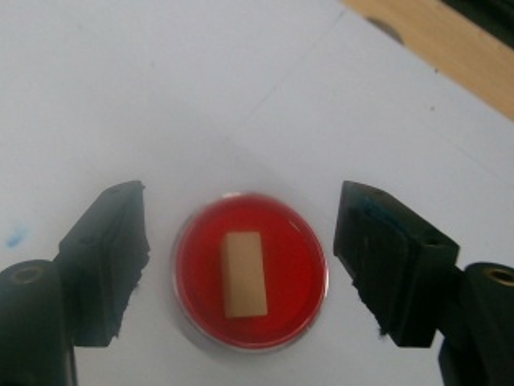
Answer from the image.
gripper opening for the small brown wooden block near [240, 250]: 17 millimeters
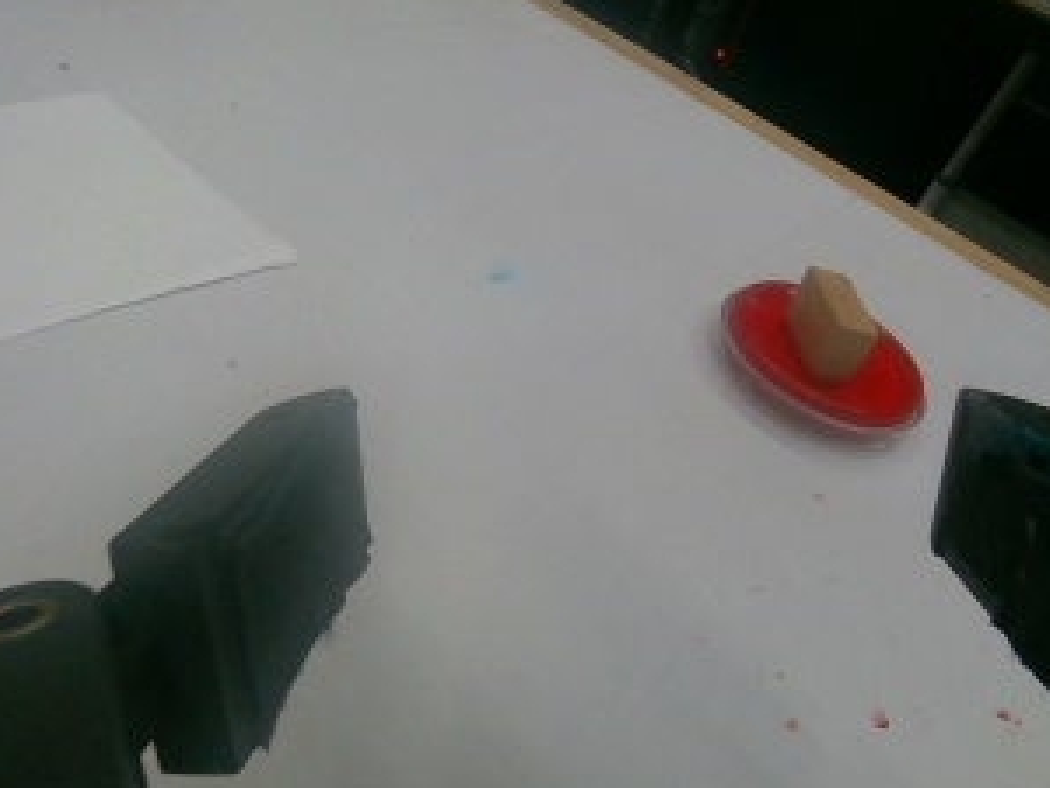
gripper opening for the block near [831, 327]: 25 millimeters
